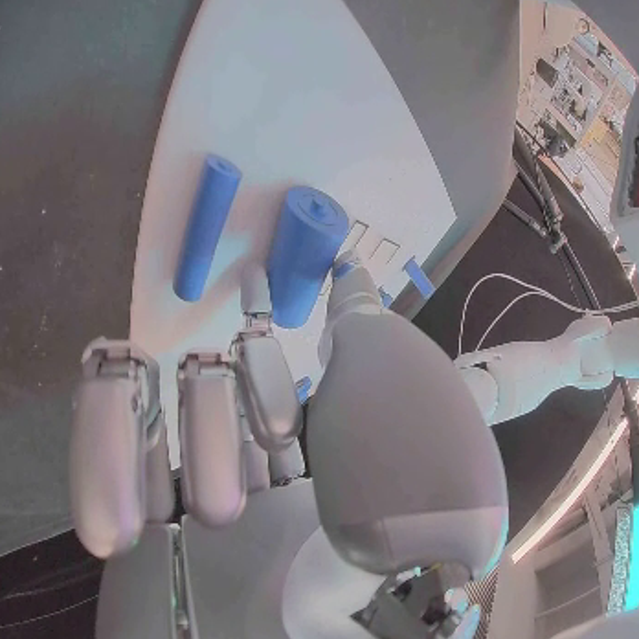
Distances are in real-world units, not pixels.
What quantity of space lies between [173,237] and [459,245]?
1.969 ft

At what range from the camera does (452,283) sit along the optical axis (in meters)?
0.742

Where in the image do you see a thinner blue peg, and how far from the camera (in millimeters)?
(208,226), 83 millimeters

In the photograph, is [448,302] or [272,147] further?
[448,302]

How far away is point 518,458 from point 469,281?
0.640m

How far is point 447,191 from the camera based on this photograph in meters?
0.260

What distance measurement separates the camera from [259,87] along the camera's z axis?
2.97 inches

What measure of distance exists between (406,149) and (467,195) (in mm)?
233

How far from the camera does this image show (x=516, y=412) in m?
0.354

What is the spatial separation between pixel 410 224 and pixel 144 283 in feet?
0.787

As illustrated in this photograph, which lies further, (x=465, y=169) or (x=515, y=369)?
(x=515, y=369)

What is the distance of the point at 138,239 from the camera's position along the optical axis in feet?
0.264

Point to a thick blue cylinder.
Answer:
(303, 256)

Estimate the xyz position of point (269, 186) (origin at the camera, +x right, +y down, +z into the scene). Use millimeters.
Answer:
(-23, -50, 110)

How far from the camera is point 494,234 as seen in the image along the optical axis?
2.128 ft

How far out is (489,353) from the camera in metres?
0.408

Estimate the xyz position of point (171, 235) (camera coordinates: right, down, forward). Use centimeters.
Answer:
(-6.1, -2.9, 9.0)

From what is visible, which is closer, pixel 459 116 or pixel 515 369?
pixel 459 116

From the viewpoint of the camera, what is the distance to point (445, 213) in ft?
0.988
